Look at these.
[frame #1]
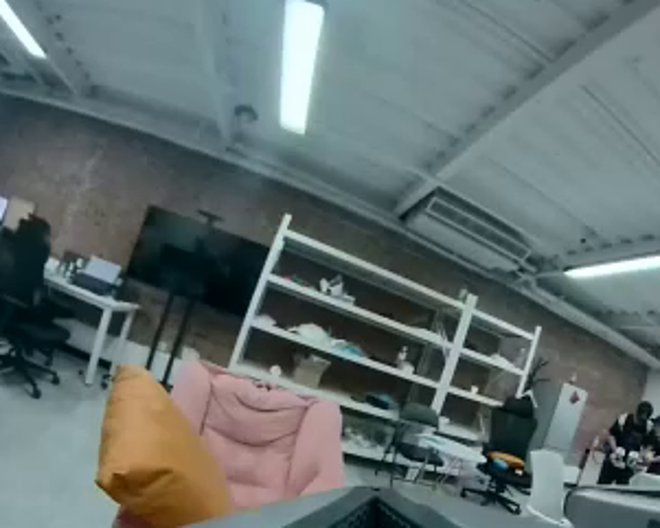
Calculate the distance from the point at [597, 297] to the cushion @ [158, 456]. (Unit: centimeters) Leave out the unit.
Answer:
538
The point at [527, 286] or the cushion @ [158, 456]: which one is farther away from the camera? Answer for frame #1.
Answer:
point at [527, 286]
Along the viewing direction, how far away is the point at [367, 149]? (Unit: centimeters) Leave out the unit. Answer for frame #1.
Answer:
309
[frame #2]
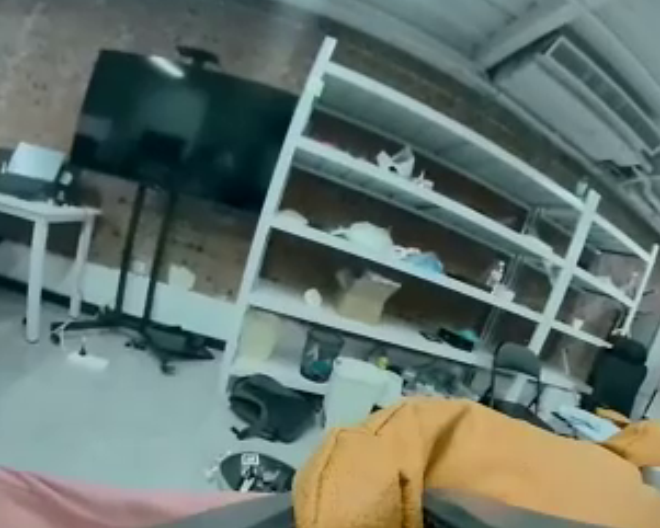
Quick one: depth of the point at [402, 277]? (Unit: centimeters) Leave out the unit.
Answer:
247
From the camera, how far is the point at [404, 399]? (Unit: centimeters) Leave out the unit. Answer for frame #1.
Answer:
350
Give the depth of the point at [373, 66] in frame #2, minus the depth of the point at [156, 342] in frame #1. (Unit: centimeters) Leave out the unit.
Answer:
-64
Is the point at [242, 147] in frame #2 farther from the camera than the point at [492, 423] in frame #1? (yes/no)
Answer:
No.
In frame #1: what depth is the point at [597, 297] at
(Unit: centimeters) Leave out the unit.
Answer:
391
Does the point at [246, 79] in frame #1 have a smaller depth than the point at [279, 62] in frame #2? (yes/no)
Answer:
No.
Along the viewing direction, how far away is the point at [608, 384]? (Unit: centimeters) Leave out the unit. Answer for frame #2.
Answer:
191
